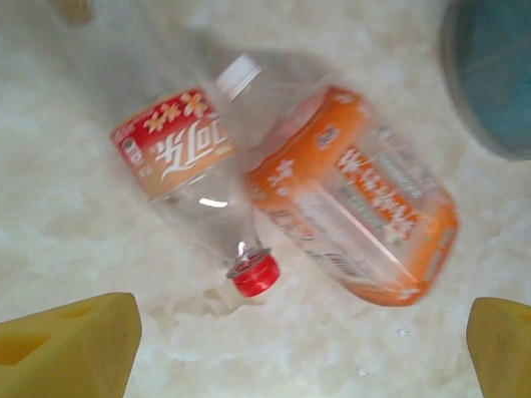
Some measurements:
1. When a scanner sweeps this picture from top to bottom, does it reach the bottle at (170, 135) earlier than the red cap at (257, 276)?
yes
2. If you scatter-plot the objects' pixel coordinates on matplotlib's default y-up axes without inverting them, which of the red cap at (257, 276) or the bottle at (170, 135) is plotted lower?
the bottle
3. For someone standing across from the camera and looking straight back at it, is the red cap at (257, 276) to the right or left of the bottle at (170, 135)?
left
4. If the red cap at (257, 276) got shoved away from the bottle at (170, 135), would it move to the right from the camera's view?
yes
